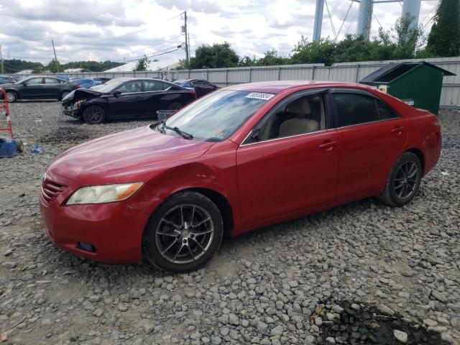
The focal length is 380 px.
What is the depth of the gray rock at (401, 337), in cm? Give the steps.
Edge pixels: (393, 333), (408, 338)
True span: about 10.4 cm
Span in the image = sqrt((408 - 393)^2 + (338 - 333)^2) = 16 px
Distance = focal length * true span / span in the image = 380 * 10.4 / 16 = 247.0 cm
